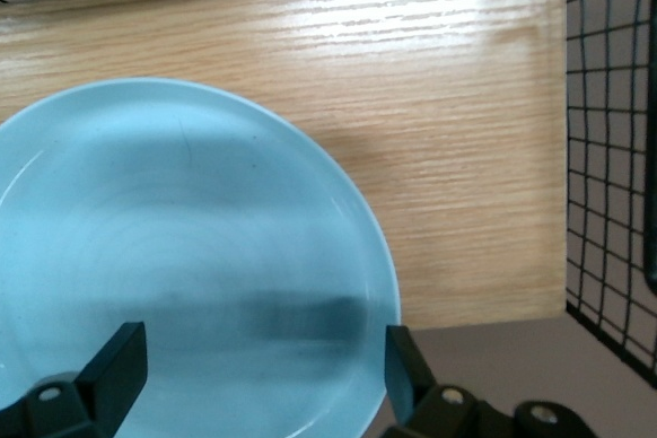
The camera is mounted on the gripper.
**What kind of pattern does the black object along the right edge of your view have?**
It has a grid pattern of thin crossing wires, like a mesh.

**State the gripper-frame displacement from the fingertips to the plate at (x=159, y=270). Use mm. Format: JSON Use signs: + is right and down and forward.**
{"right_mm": -47, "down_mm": -20, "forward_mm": 20}

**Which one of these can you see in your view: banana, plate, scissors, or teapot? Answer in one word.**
Plate

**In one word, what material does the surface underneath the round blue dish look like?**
Wood

